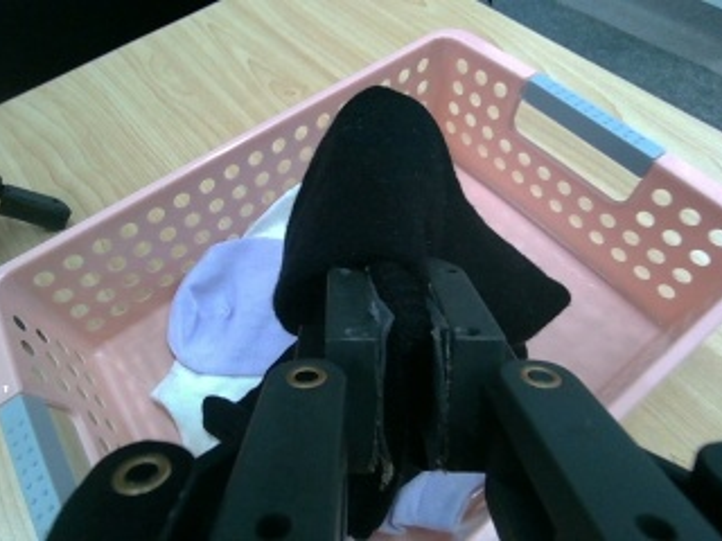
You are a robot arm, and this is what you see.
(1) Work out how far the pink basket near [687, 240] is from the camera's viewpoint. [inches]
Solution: About 9.3 inches.
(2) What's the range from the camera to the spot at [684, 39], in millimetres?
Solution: Somewhere near 1352 millimetres.
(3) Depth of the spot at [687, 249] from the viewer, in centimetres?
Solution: Its depth is about 23.9 centimetres.
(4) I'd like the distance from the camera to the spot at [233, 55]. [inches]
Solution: Estimated at 16.8 inches.
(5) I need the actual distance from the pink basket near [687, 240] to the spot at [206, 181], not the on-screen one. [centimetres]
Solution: Looks like 24.0 centimetres.
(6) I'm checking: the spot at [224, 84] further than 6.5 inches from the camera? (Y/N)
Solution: Y
